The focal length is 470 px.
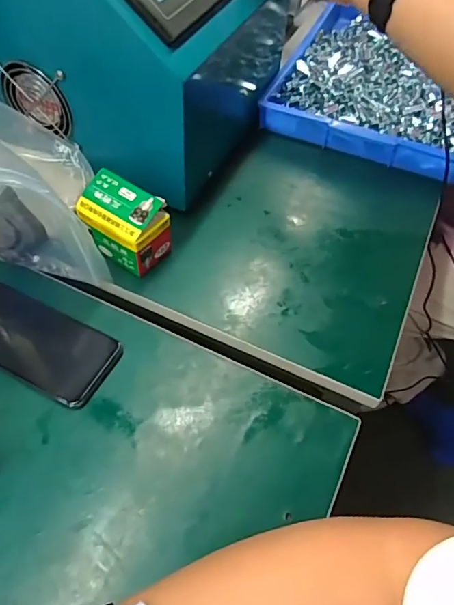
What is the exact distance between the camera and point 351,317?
0.477 meters

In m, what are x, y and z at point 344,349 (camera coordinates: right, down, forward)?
(0.114, 0.046, 0.452)

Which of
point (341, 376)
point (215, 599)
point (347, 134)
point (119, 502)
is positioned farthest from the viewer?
point (347, 134)

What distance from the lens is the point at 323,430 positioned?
391mm

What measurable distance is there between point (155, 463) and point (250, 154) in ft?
1.372

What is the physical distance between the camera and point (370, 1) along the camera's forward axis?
439 millimetres

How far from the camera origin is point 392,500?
2.896ft

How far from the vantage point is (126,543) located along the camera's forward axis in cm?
34.2

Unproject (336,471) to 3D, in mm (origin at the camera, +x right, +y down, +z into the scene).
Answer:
(87, 135, 371)

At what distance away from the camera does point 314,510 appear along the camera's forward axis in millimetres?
356

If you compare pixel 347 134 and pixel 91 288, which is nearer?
pixel 91 288

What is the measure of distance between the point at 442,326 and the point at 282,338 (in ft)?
1.422

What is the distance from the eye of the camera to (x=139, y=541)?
1.125 ft

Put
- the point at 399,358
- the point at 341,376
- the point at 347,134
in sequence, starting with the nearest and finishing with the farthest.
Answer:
1. the point at 341,376
2. the point at 347,134
3. the point at 399,358

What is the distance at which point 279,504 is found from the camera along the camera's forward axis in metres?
0.360

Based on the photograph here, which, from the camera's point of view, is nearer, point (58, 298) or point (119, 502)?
point (119, 502)

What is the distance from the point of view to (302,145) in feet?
2.095

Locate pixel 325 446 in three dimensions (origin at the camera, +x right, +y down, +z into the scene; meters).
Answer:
(0.081, 0.118, 0.383)

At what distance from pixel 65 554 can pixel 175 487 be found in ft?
0.294

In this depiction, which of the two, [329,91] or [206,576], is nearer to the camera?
[206,576]

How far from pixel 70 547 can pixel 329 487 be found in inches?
7.81

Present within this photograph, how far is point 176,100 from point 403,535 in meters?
0.382

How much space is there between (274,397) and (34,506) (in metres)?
0.207
